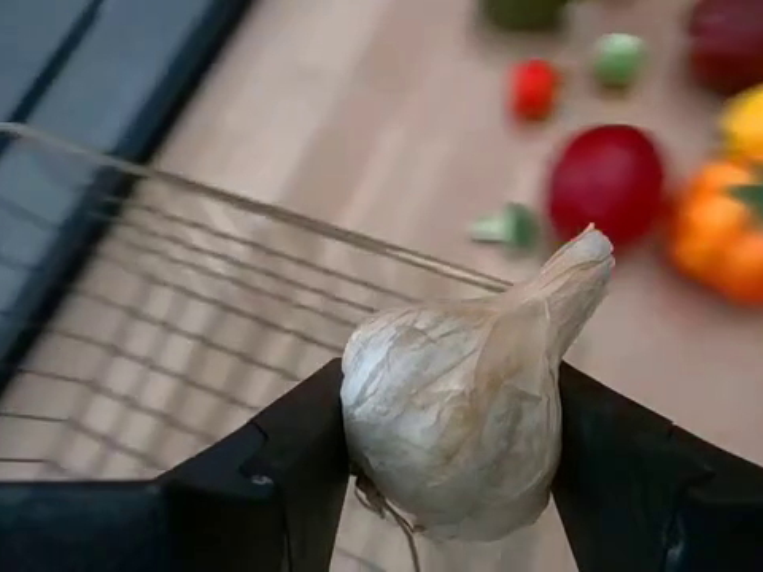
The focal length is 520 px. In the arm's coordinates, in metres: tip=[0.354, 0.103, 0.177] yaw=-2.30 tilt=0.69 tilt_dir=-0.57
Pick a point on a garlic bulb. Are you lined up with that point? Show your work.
Garlic bulb: at (466, 396)
Going straight down, the gripper lands at: (451, 381)
Offset right in the image ≈ 0.005 m
Offset up in the image ≈ -0.007 m
Image right, in the arm's axes = (cos(yaw), sin(yaw)) = (cos(-2.30), sin(-2.30)) = (-0.666, -0.746)
Image up, in the arm's axes = (-sin(yaw), cos(yaw)) = (0.746, -0.666)
Move = offset right × image right + offset up × image up = 0.005 × (-0.666, -0.746) + (-0.007) × (0.746, -0.666) = (-0.009, 0.001) m
Target = tip + move = (0.354, 0.103) + (-0.009, 0.001) = (0.345, 0.104) m
Length of the move = √((-0.009)² + 0.001²) = 0.009 m
Lined up (within 0.02 m)? 0.009 < 0.02, so yes
